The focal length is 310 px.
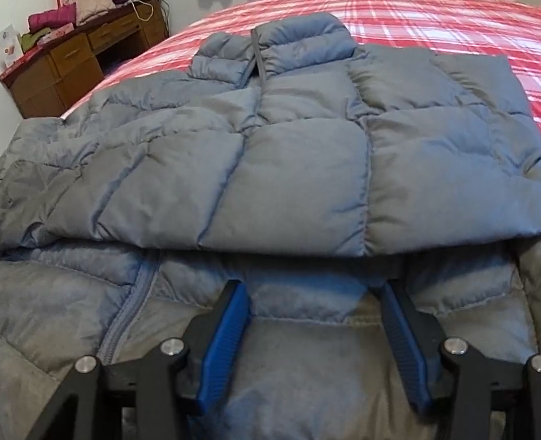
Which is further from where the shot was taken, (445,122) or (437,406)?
(445,122)

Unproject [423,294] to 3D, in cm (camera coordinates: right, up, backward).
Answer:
(5.4, -2.8, -9.9)

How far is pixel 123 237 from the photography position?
0.132m

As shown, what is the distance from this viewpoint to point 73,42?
1198 millimetres

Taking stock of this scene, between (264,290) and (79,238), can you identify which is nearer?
(264,290)

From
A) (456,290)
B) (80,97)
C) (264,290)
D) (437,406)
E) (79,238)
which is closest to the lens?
(437,406)

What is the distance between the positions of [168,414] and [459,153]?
136 millimetres

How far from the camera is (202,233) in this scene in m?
0.119

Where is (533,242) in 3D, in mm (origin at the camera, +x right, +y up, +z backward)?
(97, -10, -83)

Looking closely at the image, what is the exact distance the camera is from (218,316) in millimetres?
95

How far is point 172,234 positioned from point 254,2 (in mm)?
1135

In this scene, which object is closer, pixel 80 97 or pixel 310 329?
pixel 310 329

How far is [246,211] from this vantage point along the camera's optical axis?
0.389 feet

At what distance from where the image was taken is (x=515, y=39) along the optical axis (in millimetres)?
289

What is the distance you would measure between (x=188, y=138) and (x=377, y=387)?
0.479 ft

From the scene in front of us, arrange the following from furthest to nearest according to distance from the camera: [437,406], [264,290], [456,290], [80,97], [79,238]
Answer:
[80,97] > [79,238] > [264,290] > [456,290] > [437,406]

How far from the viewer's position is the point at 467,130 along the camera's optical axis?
0.116 m

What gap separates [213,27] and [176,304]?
2.563ft

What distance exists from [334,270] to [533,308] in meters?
0.077

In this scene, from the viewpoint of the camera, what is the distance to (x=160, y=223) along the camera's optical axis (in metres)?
0.127

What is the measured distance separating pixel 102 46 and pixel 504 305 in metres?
2.024

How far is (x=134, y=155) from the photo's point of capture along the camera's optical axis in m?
0.165

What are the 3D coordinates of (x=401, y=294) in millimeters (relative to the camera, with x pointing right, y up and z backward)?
(43, -26, -94)
